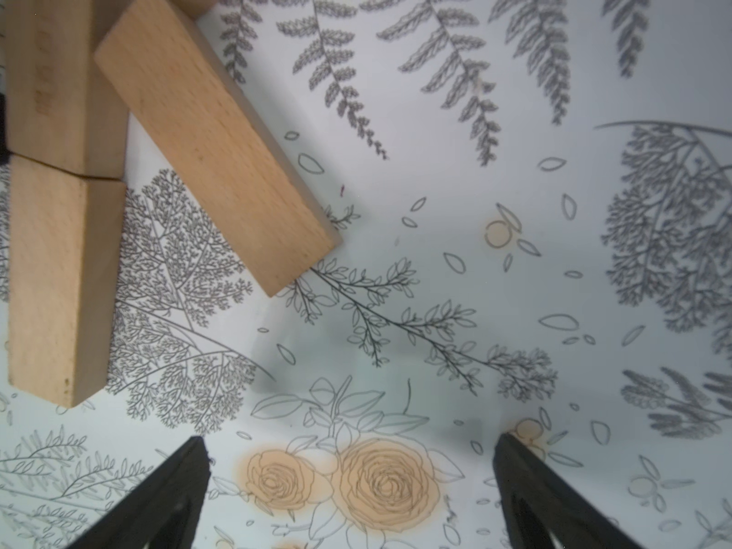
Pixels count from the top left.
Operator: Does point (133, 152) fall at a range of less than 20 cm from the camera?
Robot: Yes
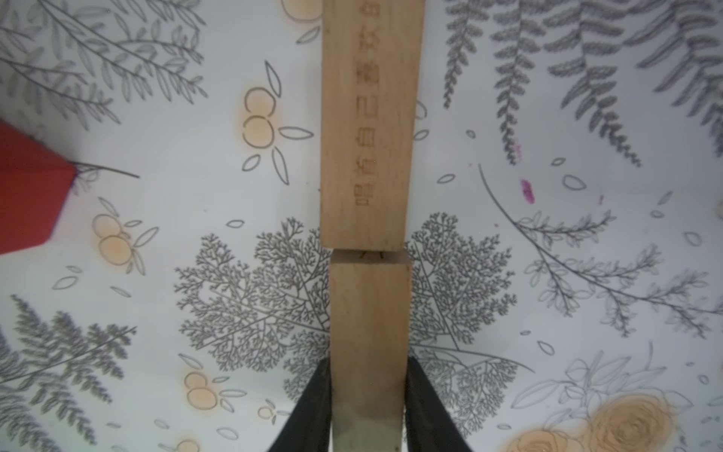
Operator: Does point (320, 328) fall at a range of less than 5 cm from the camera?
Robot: No
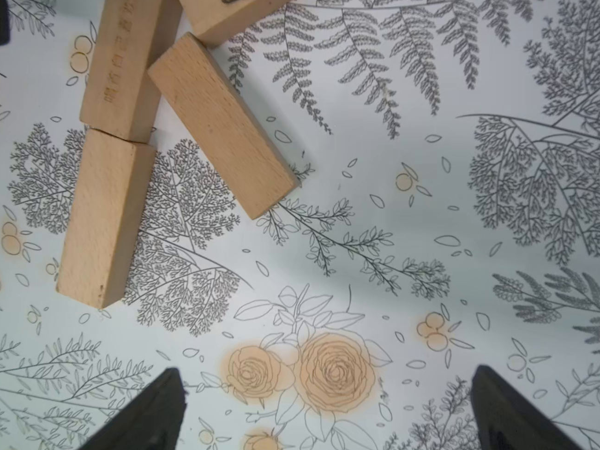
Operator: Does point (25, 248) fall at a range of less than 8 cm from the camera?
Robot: No
